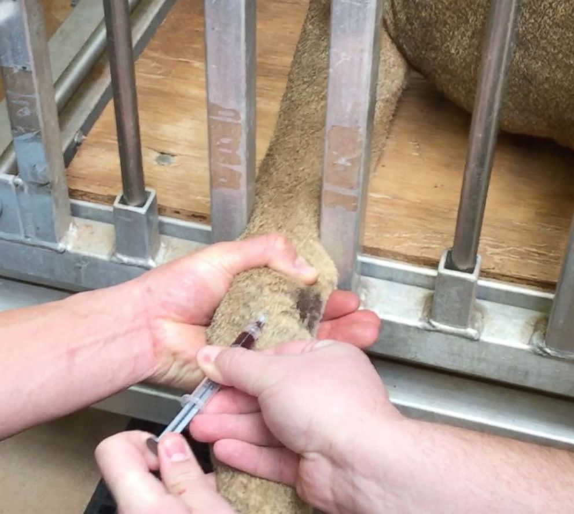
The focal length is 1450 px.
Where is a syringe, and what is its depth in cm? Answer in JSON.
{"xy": [205, 388], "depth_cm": 91.8}
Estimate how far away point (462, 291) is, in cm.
94.5
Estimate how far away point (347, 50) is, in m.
0.859
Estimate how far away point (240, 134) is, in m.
0.917
